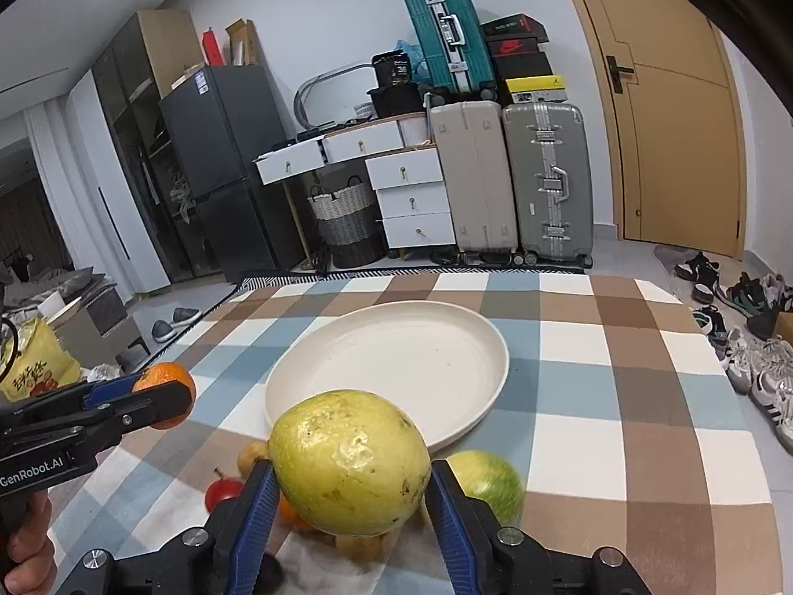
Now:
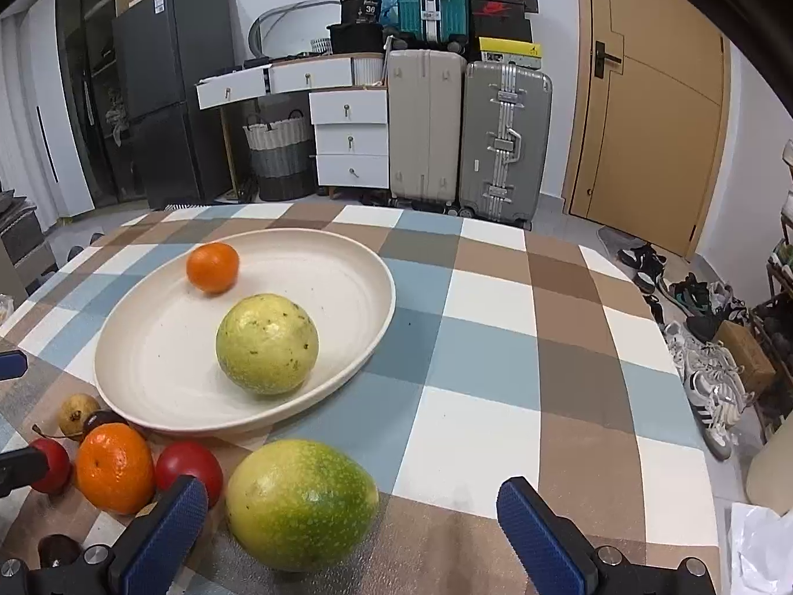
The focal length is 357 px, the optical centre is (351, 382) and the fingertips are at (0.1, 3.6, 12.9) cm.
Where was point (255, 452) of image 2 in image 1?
[448, 460]
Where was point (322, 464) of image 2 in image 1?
[492, 461]
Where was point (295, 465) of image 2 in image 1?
[476, 463]
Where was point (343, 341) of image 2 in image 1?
[473, 388]
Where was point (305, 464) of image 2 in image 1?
[481, 462]
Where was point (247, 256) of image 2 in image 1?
[375, 325]
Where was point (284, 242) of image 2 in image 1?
[403, 312]
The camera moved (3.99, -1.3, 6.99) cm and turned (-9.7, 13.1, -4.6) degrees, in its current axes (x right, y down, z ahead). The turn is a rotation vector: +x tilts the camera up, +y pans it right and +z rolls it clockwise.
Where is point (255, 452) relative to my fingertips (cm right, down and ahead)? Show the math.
In image 1: (448, 460)
Lens distortion: too large to triangulate
Depth ≈ 12.5 cm
Right of the camera ≈ -3.5 cm
Down from the camera ≈ 2.6 cm
Offset = (right, down, depth) - fingertips = (-3.5, 2.6, 12.5) - (0.1, 3.6, 12.9) = (-3.6, -1.0, -0.4) cm
Between the fingers? maybe
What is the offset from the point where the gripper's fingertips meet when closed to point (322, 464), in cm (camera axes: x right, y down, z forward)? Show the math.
In image 1: (492, 461)
Lens distortion: too large to triangulate
Depth ≈ 11.9 cm
Right of the camera = (x - centre x) * depth / focal length = (322 - 351) * 11.9 / 357 = -1.0 cm
Down from the camera = (y - centre y) * depth / focal length = (464 - 382) * 11.9 / 357 = 2.7 cm
Offset = (right, down, depth) - fingertips = (-1.0, 2.7, 11.9) - (0.1, 3.6, 12.9) = (-1.1, -0.9, -1.0) cm
Between the fingers? maybe
